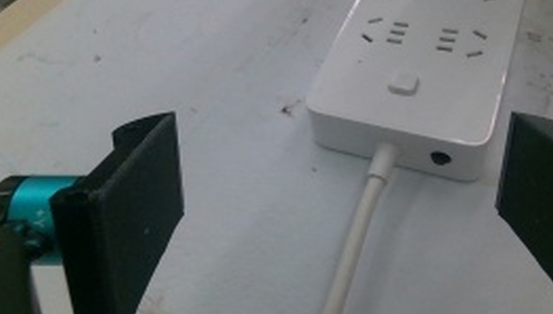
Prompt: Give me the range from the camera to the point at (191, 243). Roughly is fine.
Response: About 22 cm from the camera.

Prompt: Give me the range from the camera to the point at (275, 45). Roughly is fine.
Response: About 29 cm from the camera.

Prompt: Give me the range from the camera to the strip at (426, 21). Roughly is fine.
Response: About 23 cm from the camera.

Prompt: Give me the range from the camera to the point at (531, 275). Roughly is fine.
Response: About 18 cm from the camera.

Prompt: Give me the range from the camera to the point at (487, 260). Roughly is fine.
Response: About 19 cm from the camera.

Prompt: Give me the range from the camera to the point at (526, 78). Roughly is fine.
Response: About 23 cm from the camera.

